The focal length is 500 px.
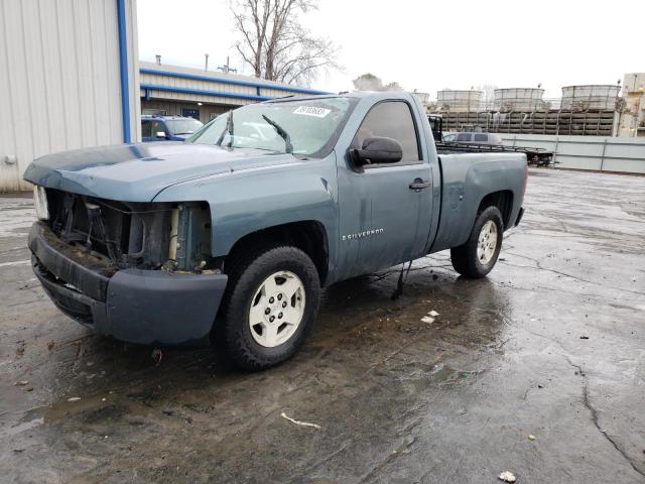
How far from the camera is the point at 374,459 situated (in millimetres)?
2508

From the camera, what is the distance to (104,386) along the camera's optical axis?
3.08m

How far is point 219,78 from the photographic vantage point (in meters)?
22.2

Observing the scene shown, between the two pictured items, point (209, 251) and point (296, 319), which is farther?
point (296, 319)

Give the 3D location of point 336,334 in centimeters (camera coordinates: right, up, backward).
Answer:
(11, -75, -407)

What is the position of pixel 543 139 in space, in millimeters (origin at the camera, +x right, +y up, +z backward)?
(14853, 6868, -33750)

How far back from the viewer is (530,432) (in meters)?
2.79

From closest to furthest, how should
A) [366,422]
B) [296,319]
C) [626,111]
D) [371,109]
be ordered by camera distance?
[366,422] → [296,319] → [371,109] → [626,111]

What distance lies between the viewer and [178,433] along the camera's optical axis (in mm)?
2648

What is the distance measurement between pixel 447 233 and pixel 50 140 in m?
9.57

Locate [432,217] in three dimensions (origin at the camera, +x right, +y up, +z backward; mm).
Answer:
(993, 222, -4523)

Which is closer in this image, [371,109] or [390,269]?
[371,109]

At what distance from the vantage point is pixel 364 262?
395cm

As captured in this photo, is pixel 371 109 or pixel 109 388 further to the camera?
pixel 371 109

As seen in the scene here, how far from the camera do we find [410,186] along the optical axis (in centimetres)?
417

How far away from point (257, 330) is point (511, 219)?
13.2 ft

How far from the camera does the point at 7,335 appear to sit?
3773 millimetres

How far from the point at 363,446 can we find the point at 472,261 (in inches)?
135

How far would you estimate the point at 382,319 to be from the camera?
4.45 m

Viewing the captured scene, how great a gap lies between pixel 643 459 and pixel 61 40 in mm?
11992

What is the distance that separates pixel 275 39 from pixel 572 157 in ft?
79.5

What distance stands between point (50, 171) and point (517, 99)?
129 ft

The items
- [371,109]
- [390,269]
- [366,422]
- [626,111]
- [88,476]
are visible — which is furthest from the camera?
[626,111]
